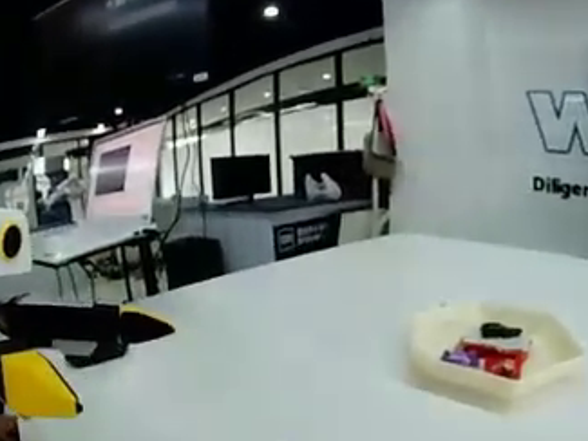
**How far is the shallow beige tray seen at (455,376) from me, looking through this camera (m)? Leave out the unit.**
0.323

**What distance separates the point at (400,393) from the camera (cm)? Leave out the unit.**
33.6

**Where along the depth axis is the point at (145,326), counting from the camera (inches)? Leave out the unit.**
8.9

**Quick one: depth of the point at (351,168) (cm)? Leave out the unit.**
315.8

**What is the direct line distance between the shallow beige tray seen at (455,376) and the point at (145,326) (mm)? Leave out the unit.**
282

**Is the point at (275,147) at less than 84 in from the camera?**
No.

